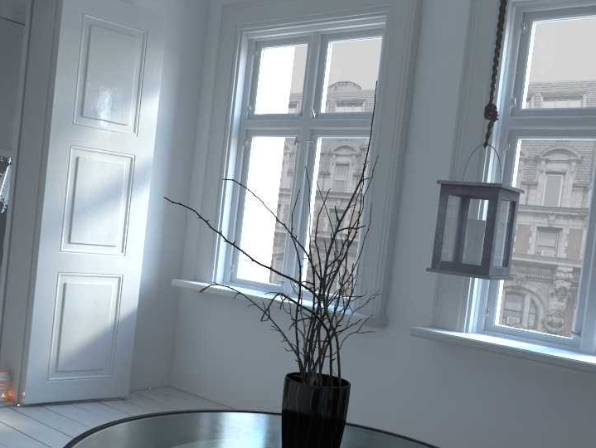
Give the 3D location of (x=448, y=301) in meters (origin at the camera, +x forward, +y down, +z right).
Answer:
(3.65, 0.38, 0.73)

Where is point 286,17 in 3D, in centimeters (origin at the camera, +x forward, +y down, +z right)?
(442, -122, -7)

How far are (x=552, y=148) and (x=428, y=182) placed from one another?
2.00ft

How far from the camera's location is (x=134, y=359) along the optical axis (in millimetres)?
4658

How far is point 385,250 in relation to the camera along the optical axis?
12.7ft

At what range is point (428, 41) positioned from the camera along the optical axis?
12.8 ft

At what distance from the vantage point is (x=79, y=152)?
411 centimetres

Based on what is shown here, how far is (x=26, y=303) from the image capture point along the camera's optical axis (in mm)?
4031

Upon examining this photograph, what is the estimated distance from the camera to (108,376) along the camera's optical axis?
433cm

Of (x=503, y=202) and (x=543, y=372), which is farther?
(x=543, y=372)

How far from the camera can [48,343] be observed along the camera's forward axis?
4050 mm

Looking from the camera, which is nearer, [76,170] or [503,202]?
[503,202]

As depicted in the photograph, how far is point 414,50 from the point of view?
154 inches

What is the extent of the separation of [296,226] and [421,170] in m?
0.88

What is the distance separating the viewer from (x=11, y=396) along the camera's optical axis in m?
4.06

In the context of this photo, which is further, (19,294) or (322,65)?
(322,65)

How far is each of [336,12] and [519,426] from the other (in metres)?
2.39

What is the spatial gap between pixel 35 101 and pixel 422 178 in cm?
218

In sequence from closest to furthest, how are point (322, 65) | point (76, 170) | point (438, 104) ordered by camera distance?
1. point (438, 104)
2. point (76, 170)
3. point (322, 65)

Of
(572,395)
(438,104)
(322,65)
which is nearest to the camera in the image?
(572,395)

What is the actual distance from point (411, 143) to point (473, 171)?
42cm

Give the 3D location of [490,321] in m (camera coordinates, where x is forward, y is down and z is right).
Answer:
(3.63, 0.48, 0.93)

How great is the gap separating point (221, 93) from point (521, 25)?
1893 millimetres
